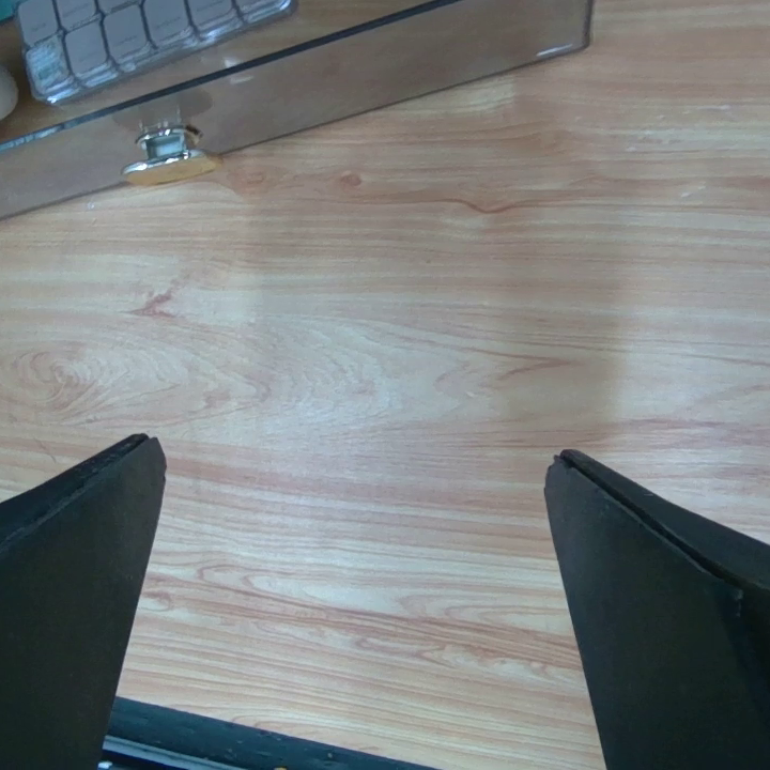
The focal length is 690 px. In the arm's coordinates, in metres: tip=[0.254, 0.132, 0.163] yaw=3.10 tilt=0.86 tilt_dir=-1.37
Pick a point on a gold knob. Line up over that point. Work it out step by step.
Gold knob: at (175, 162)
Going straight down, the gripper lands at: (455, 404)
Error right in the image ≈ -0.107 m
Error up in the image ≈ 0.101 m
Image right, in the arm's axes = (cos(yaw), sin(yaw)) = (cos(3.10), sin(3.10)) = (-0.999, 0.042)
Image up, in the arm's axes = (-sin(yaw), cos(yaw)) = (-0.042, -0.999)
Move = error right × image right + error up × image up = -0.107 × (-0.999, 0.042) + 0.101 × (-0.042, -0.999) = (0.103, -0.105) m
Goal = tip + move = (0.254, 0.132) + (0.103, -0.105) = (0.357, 0.027) m
Length of the move = √(0.103² + (-0.105)²) = 0.147 m
Lined up before the move (within 0.02 m)? 0.147 ≥ 0.02, so no
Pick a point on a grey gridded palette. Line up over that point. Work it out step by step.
Grey gridded palette: at (94, 41)
Going straight down, the gripper lands at: (455, 404)
Error right in the image ≈ -0.165 m
Error up in the image ≈ 0.168 m
Image right, in the arm's axes = (cos(yaw), sin(yaw)) = (cos(3.10), sin(3.10)) = (-0.999, 0.042)
Image up, in the arm's axes = (-sin(yaw), cos(yaw)) = (-0.042, -0.999)
Move = error right × image right + error up × image up = -0.165 × (-0.999, 0.042) + 0.168 × (-0.042, -0.999) = (0.158, -0.175) m
Goal = tip + move = (0.254, 0.132) + (0.158, -0.175) = (0.412, -0.043) m
Length of the move = √(0.158² + (-0.175)²) = 0.236 m
Lined up before the move (within 0.02 m)? 0.236 ≥ 0.02, so no
